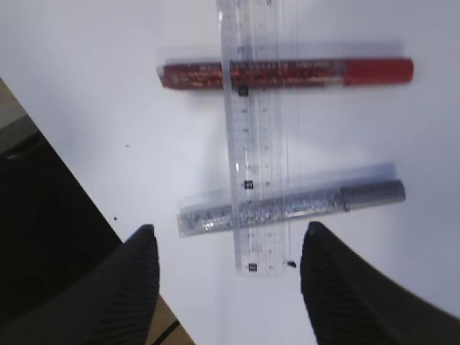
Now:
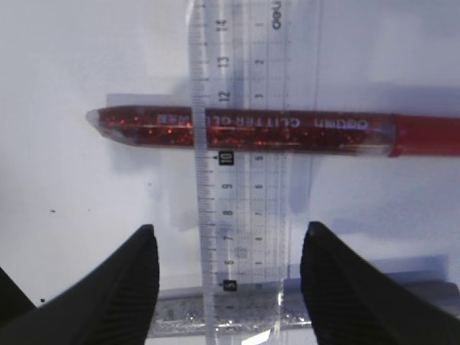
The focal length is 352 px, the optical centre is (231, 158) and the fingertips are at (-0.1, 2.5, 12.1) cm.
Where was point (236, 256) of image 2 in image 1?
[252, 164]
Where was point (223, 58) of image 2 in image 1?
[238, 24]
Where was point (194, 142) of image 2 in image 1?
[223, 83]
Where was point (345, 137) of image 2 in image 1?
[316, 74]
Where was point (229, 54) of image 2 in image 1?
[242, 21]
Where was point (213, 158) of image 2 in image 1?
[235, 94]
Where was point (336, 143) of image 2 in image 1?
[310, 77]
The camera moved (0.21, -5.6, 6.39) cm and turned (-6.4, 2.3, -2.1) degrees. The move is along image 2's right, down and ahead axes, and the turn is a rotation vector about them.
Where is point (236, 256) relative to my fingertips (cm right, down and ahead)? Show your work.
Match in image 1: (252, 164)
Lens distortion: small
With the camera's turn undone = (252, 164) rotated by (6.4, -2.3, 2.1) degrees = (238, 125)
Shift in y = 125 - 256 = -131 px
Pixels from centre = 125 - 158 = -33 px
Depth = (focal length * move down - pixels from centre * move ahead) / shift = (352 * (-5.6) - (-33) * 6.39) / (-131) = (-1971.2 - (-210.87)) / (-131) = -1760.33 / (-131) = 13.4 cm
Right of the camera = (x - centre x) * depth / focal length = (236 - 231) * 13.4 / 352 = 0.2 cm
Down from the camera = (y - centre y) * depth / focal length = (256 - 158) * 13.4 / 352 = 3.7 cm
From the fingertips = (right, down, depth) - fingertips = (0.2, 3.7, 13.4) - (-0.1, 2.5, 12.1) = (0.3, 1.2, 1.3) cm
Between the fingers? maybe
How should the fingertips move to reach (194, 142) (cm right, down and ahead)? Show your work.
Match in image 1: (223, 83)
Lens distortion: small
With the camera's turn undone = (223, 83) rotated by (6.4, -2.3, 2.1) degrees = (212, 40)
Shift in y = 40 - 142 = -102 px
Pixels from centre = 40 - 158 = -118 px
Depth = (focal length * move down - pixels from centre * move ahead) / shift = (352 * (-5.6) - (-118) * 6.39) / (-102) = (-1971.2 - (-754.02)) / (-102) = -1217.18 / (-102) = 11.9 cm
Right of the camera = (x - centre x) * depth / focal length = (194 - 231) * 11.9 / 352 = -1.3 cm
Down from the camera = (y - centre y) * depth / focal length = (142 - 158) * 11.9 / 352 = -0.5 cm
From the fingertips = (right, down, depth) - fingertips = (-1.3, -0.5, 11.9) - (-0.1, 2.5, 12.1) = (-1.2, -3.0, -0.2) cm
Between the fingers? no
